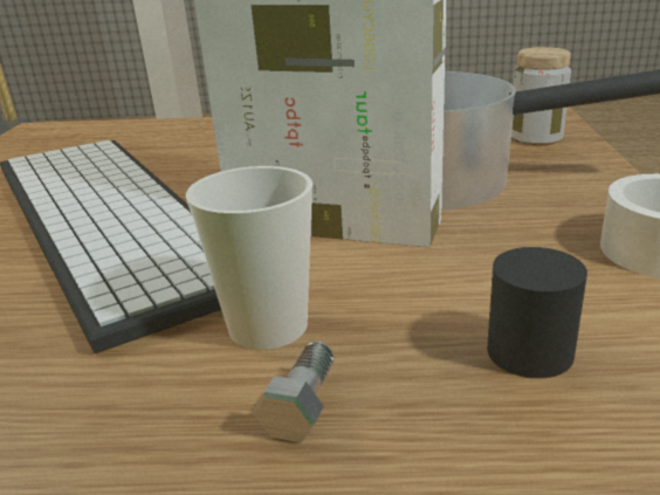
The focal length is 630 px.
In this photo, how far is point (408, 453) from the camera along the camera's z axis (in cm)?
32.0

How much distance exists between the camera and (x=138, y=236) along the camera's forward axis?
537mm

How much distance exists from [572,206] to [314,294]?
27.6 cm

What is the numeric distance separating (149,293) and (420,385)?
0.678 ft

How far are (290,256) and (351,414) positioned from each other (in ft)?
0.329

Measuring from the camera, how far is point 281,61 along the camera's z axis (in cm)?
49.2

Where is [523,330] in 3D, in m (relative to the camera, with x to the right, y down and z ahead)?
(0.111, 0.048, 0.353)

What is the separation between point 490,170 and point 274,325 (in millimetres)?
294

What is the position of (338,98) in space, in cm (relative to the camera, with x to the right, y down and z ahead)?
(0.7, -11.5, 49.0)

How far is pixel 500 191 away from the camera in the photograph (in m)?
0.617

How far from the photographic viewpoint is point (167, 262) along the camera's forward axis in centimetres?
49.5

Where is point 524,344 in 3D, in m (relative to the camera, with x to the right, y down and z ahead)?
(0.113, 0.056, 0.356)

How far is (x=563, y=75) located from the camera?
27.54 inches

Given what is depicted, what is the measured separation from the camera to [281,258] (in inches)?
14.86

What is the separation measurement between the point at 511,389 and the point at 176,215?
342 millimetres

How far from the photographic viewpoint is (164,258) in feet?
1.639

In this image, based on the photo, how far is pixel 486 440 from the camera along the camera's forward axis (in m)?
0.324
